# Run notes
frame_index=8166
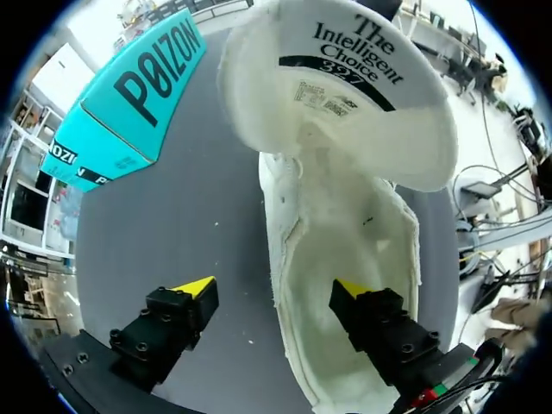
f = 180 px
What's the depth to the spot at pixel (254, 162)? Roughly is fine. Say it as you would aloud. one hundred ninety-six millimetres
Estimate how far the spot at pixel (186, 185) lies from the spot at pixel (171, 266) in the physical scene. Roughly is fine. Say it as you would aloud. ninety-eight millimetres
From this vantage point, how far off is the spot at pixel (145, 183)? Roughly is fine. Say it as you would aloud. two hundred thirteen millimetres
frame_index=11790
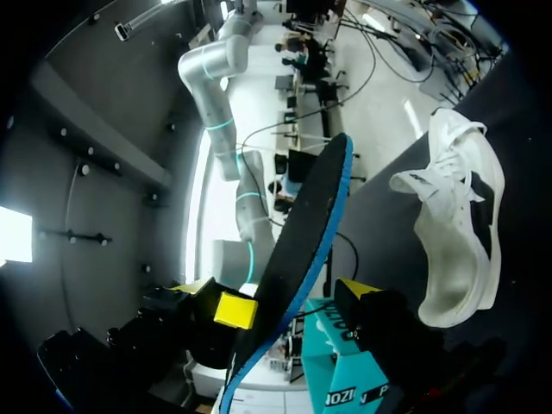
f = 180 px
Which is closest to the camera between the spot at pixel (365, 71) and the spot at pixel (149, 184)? the spot at pixel (365, 71)
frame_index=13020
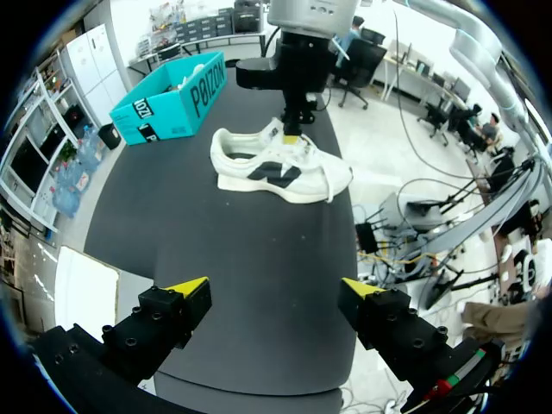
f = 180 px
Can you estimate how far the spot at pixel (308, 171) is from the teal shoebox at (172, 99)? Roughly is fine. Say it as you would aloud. three hundred seventy-three millimetres
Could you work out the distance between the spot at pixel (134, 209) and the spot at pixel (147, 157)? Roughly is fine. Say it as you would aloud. one hundred seventy-three millimetres
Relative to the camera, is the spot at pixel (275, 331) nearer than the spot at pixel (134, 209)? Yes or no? yes
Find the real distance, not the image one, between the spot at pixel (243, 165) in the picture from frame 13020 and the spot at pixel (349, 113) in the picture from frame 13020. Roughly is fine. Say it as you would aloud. two thousand seventy-six millimetres
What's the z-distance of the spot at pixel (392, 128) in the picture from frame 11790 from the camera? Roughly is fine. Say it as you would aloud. one thousand three hundred forty-six millimetres
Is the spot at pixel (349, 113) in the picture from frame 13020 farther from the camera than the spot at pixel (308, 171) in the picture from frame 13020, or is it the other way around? the spot at pixel (349, 113) in the picture from frame 13020
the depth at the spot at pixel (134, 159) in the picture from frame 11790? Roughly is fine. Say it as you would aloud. one thousand eight hundred fourteen millimetres
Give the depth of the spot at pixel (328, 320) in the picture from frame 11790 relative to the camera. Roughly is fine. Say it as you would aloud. four hundred four millimetres
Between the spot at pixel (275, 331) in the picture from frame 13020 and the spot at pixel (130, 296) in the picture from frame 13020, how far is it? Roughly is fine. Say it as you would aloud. three hundred three millimetres
